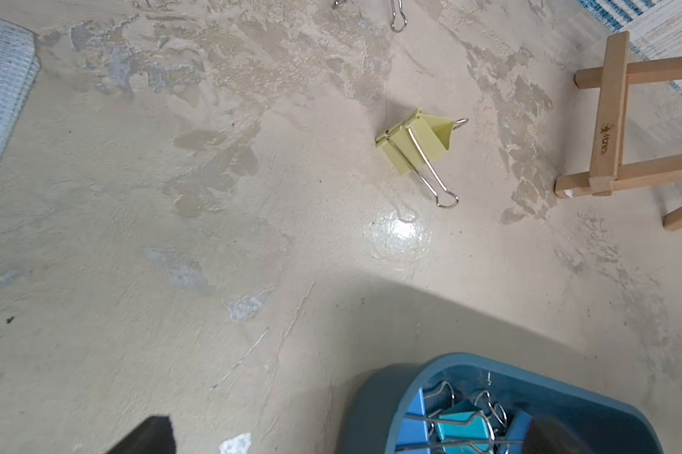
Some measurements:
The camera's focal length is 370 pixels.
What side-to-side motion aligns the claw with the yellow clip at pixel x=416, y=148? Measure in m.
Right: 0.045 m.

After a 0.1 m push forward along its pointing axis, is the end effector still shy of the yellow clip at pixel x=416, y=148?
Yes.

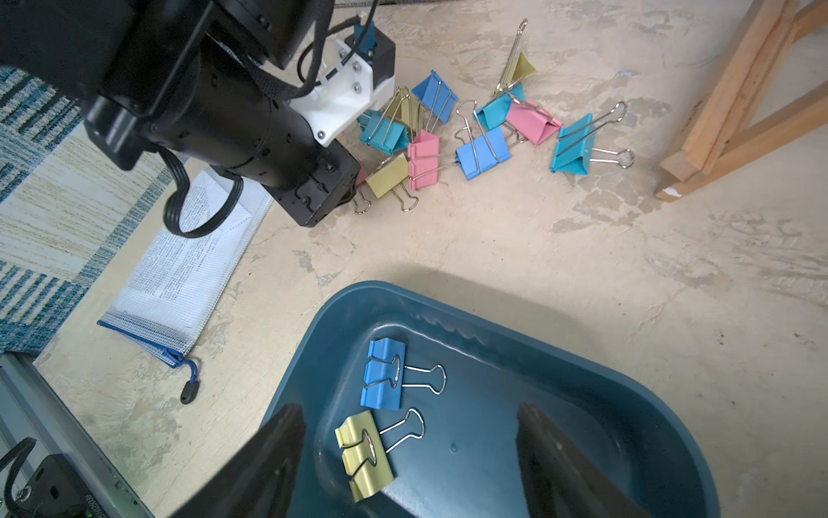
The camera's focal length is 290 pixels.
What side-to-side motion aligns the claw with the blue clip at pixel x=383, y=381? Measure in m.
Left: 0.022 m.

After a 0.2 m push forward along its pointing axis, is the end effector still shy of the blue clip at pixel x=383, y=381?
No.

